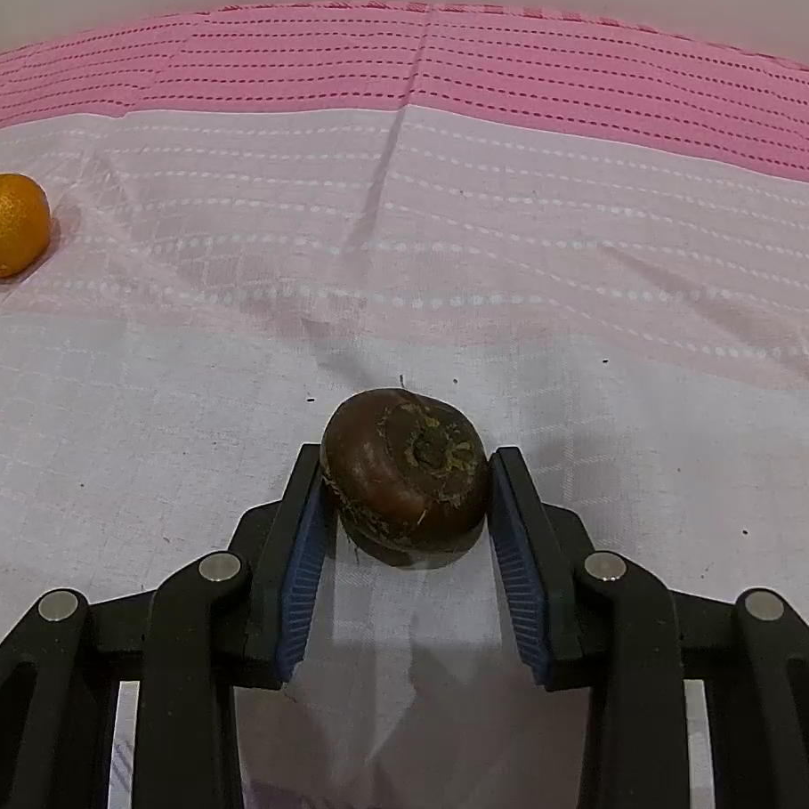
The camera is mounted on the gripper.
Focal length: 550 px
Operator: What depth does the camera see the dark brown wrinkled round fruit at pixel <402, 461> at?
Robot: In this image, the depth of the dark brown wrinkled round fruit at pixel <402, 461> is roughly 10 centimeters.
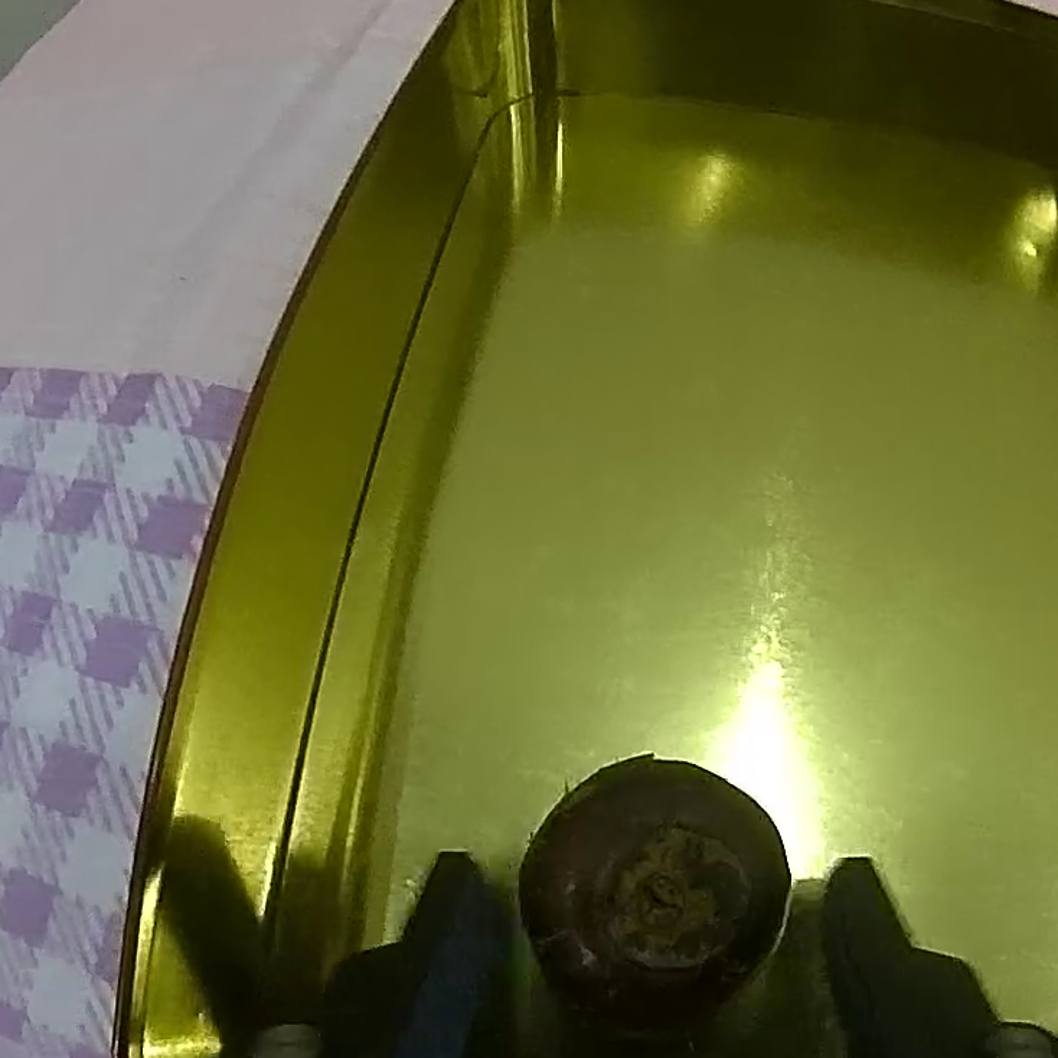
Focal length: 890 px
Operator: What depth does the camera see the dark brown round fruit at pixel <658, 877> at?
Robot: In this image, the depth of the dark brown round fruit at pixel <658, 877> is roughly 11 centimeters.
